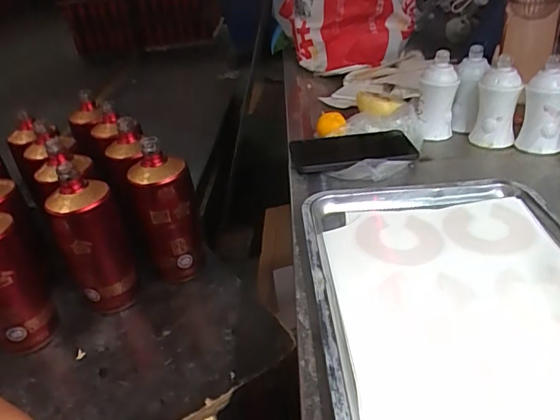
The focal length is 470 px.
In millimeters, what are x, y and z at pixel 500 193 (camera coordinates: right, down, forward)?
(247, -18, 522)

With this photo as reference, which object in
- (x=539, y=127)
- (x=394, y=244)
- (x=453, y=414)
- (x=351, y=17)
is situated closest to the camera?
(x=453, y=414)

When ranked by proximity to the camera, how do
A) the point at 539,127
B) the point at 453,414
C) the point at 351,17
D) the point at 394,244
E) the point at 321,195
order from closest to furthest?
the point at 453,414 → the point at 394,244 → the point at 321,195 → the point at 539,127 → the point at 351,17

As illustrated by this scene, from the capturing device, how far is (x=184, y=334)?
595 mm

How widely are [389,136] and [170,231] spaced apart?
0.34 m

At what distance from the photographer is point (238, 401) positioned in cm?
54.4

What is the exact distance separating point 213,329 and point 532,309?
0.37 metres

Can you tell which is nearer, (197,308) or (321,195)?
(321,195)

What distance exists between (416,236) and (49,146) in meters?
0.50

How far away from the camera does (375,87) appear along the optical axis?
89.8 cm

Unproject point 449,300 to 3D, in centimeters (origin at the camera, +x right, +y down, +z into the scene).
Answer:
(15.0, 8.0, 41.2)

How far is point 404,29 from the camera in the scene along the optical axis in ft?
3.28

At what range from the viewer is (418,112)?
68.9 cm

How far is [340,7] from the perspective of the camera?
89.2cm

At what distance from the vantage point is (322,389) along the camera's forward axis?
0.33 m

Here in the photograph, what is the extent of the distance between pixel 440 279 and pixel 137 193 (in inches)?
15.18

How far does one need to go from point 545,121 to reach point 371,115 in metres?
0.23

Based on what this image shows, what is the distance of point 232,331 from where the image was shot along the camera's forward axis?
1.924ft

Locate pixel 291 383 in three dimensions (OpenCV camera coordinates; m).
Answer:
(0.013, 0.198, 0.533)

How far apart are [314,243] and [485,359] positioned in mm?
178

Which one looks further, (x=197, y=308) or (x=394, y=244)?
(x=197, y=308)

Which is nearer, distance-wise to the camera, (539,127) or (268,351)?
(268,351)

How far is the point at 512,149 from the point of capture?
65.0 cm
